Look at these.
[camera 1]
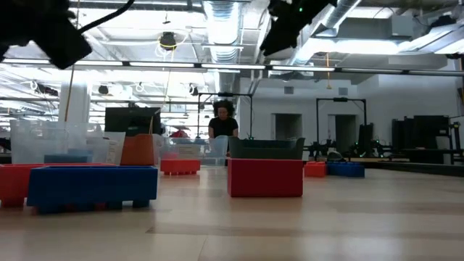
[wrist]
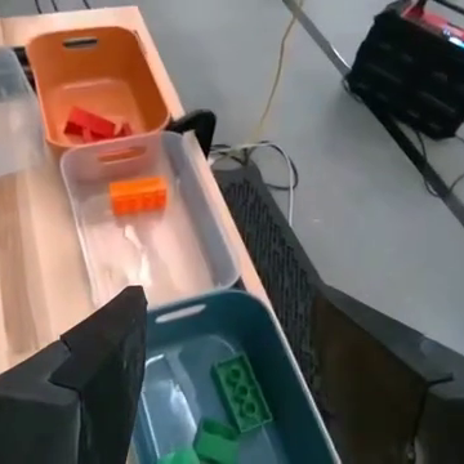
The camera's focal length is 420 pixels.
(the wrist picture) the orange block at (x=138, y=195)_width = 0.040 meters
